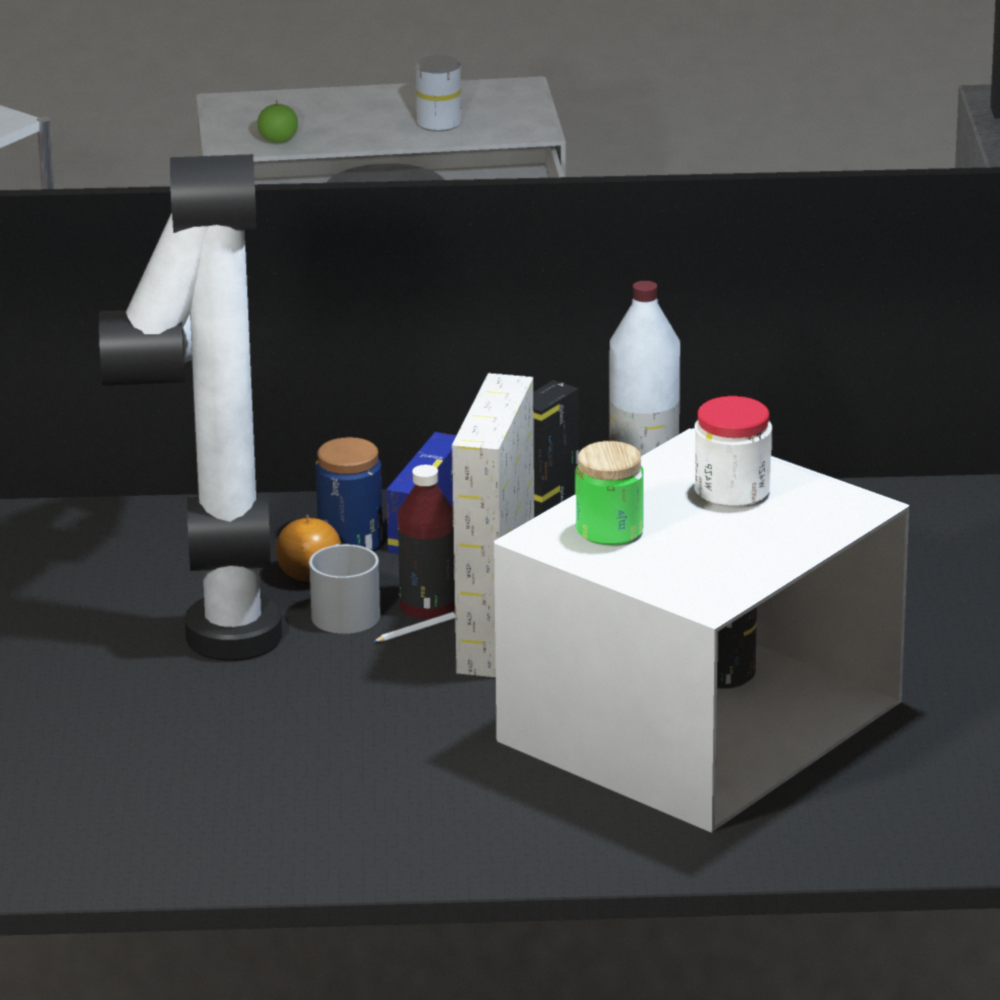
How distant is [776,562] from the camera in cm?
459.7

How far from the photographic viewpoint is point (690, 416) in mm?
5653

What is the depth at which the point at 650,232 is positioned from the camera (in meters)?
5.522

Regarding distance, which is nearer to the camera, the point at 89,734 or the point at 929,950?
the point at 89,734

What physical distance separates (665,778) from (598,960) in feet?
2.950

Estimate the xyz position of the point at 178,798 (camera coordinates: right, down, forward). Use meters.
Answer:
(-0.364, 0.338, 4.664)

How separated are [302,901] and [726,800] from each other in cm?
50.7

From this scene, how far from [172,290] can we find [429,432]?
93.6 centimetres

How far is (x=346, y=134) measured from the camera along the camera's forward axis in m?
6.826

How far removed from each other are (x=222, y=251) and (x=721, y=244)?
0.995 m

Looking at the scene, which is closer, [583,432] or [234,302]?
[234,302]

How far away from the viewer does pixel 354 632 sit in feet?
16.386

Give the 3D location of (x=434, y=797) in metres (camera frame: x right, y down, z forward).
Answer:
(-0.074, 0.337, 4.659)

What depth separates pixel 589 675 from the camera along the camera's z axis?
15.166ft

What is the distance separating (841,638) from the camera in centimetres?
485.2

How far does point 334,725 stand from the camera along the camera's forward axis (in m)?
4.802

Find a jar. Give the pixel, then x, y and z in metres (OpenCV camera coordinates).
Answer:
(732, 452), at (0.264, -0.054, 4.675)

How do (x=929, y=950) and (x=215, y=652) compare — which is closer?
(x=215, y=652)
